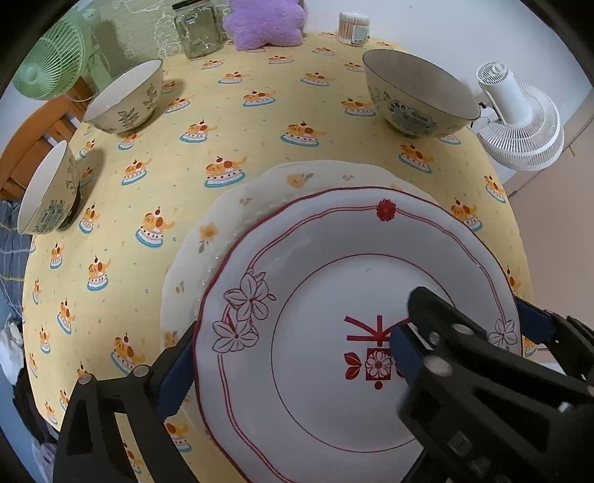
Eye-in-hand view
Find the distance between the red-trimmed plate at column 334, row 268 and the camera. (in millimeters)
125 mm

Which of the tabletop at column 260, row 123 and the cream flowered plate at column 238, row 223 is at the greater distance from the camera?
the tabletop

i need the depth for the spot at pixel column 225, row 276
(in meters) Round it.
0.10 m

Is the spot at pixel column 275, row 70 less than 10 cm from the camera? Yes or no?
no

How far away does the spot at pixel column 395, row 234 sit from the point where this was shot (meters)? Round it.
0.12 m

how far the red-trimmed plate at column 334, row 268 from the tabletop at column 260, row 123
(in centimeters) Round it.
17 cm

